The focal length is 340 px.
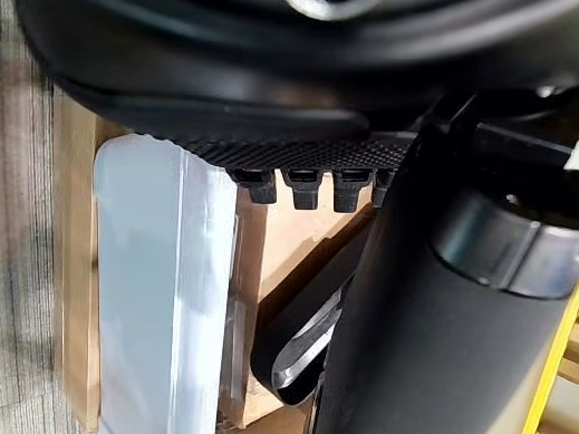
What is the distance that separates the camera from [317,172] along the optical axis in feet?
0.458

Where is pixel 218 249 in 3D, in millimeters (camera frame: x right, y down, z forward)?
(-42, 20, 209)

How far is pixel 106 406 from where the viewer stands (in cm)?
43.8

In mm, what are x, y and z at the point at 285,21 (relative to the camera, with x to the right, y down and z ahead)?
(0, -26, 47)

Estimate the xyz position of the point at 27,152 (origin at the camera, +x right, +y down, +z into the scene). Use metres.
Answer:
(-0.357, -0.087, 0.516)

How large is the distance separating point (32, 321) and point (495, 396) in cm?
67.0

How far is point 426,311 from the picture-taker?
5.7 cm

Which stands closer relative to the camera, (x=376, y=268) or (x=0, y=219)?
(x=376, y=268)

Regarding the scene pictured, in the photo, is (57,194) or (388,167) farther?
(57,194)

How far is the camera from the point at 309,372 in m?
0.384

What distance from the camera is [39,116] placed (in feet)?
1.697

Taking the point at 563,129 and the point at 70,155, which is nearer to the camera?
the point at 563,129

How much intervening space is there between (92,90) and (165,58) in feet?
0.048

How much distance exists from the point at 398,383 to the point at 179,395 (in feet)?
0.729

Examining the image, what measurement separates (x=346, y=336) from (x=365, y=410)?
0.63 inches

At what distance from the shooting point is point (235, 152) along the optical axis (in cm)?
9.7

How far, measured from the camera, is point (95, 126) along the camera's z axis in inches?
17.73

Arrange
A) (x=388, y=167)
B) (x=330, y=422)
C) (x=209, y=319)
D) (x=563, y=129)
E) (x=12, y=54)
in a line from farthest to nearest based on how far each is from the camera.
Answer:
1. (x=12, y=54)
2. (x=209, y=319)
3. (x=388, y=167)
4. (x=330, y=422)
5. (x=563, y=129)

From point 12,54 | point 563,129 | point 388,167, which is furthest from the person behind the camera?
point 12,54

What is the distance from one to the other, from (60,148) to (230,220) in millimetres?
449

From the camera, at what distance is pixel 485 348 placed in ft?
0.184

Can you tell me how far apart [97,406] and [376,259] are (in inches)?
22.23

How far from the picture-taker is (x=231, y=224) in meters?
0.211
